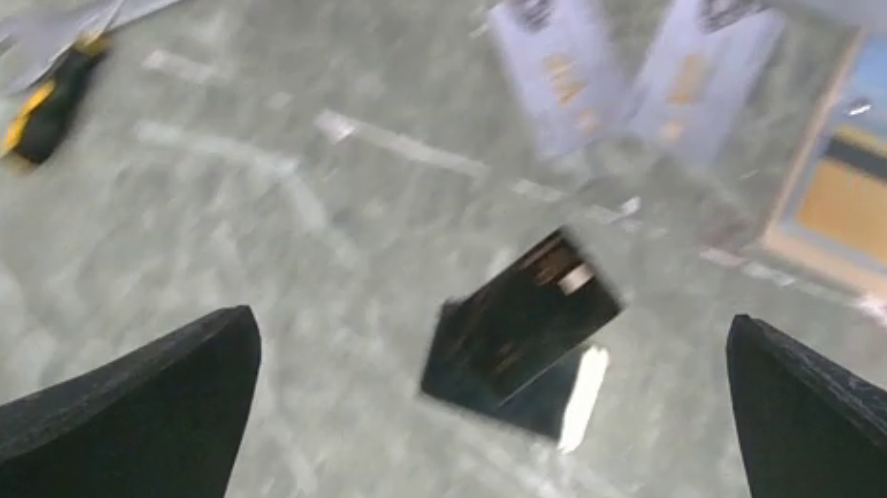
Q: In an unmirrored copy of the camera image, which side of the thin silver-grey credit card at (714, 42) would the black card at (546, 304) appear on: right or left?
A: left
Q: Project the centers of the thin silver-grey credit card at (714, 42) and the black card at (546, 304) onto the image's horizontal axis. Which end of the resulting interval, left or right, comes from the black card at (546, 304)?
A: left
